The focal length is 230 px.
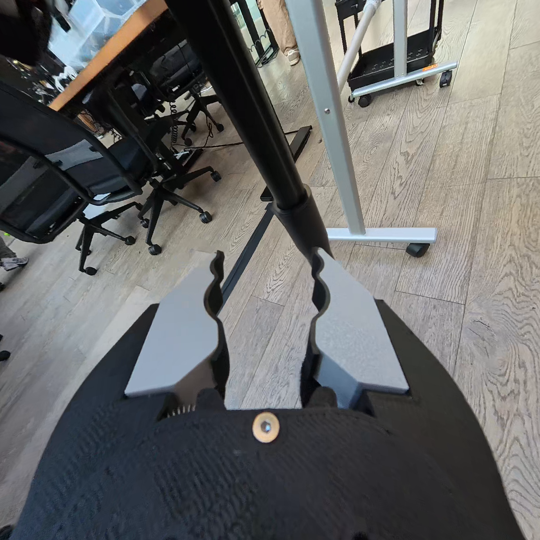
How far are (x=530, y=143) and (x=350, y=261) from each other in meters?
0.672

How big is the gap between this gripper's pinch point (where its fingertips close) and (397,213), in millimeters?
835

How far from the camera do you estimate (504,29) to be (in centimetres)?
104.0

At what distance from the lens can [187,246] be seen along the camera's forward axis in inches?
52.43

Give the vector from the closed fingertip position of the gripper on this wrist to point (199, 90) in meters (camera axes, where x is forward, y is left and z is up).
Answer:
(1.836, 0.617, 1.566)

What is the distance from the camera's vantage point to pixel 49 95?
1679 mm

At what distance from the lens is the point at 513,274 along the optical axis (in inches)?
22.93

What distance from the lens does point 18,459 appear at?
41.58 inches

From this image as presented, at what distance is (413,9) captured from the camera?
155.5cm

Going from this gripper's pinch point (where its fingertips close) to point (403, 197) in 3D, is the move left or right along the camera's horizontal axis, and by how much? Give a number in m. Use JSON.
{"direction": "right", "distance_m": 0.497}

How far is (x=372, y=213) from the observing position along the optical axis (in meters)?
0.870

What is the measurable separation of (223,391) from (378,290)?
61.0 centimetres

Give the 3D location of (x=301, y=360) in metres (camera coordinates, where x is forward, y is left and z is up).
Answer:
(0.716, -0.100, -0.287)

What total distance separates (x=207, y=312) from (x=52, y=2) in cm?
17.5

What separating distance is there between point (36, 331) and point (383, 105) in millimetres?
2671

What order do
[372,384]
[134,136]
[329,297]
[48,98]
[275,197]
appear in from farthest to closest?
[48,98] > [134,136] > [275,197] > [329,297] > [372,384]

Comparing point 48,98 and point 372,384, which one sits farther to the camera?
point 48,98

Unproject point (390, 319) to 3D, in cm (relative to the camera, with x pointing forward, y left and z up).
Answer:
(8.3, -4.4, -1.8)

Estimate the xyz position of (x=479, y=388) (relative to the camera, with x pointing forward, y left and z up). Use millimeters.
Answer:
(509, -471, -267)

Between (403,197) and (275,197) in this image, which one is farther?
(403,197)

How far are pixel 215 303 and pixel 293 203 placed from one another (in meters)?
0.114

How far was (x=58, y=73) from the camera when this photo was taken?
5.125 feet

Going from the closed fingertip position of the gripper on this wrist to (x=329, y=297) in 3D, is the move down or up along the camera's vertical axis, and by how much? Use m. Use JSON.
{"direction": "down", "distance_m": 0.025}

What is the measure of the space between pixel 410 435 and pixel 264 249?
39.19 inches

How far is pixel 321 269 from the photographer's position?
11.5cm

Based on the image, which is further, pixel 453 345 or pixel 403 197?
pixel 403 197

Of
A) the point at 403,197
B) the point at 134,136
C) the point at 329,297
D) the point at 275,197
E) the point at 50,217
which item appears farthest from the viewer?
the point at 50,217
